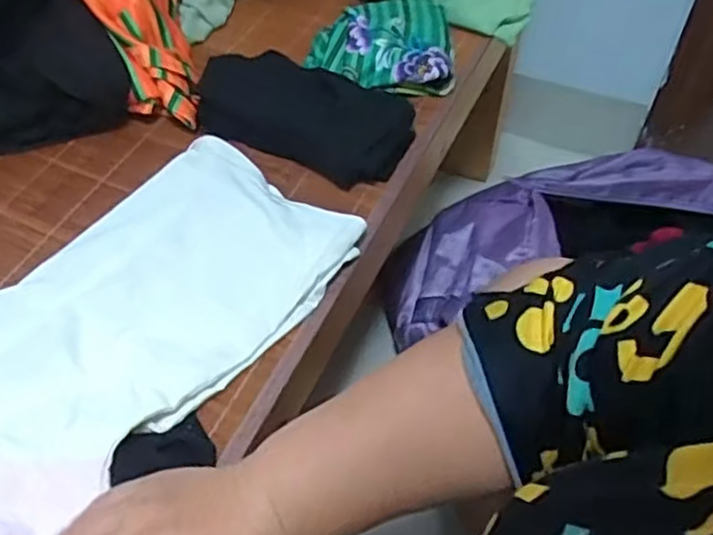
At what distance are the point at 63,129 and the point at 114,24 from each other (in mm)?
122

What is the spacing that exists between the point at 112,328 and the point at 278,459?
0.201 meters

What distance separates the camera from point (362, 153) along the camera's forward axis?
1.980 feet

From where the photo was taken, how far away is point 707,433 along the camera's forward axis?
0.897ft

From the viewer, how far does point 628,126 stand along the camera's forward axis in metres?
1.225

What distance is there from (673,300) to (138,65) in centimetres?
54.2

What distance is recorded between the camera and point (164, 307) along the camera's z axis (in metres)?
0.530

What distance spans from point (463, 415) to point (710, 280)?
13.8 centimetres

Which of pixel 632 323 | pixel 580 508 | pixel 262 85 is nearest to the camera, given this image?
pixel 580 508

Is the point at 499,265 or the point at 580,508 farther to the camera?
the point at 499,265

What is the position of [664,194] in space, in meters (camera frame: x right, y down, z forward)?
(0.378, -0.095, 0.886)

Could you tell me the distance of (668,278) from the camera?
0.329 meters

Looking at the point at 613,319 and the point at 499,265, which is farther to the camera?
the point at 499,265

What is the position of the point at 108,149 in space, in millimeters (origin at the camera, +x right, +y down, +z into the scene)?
(-253, -120, 666)

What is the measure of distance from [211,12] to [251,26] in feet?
0.174

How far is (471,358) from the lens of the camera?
1.251 ft

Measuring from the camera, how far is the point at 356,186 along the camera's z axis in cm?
61.6

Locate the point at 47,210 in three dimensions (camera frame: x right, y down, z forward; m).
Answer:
(-0.291, -0.053, 0.614)

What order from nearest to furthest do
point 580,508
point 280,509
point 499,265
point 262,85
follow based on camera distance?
point 580,508, point 280,509, point 262,85, point 499,265

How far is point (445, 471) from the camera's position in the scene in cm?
38.1

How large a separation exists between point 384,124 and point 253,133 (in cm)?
13.2

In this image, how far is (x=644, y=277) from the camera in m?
0.342
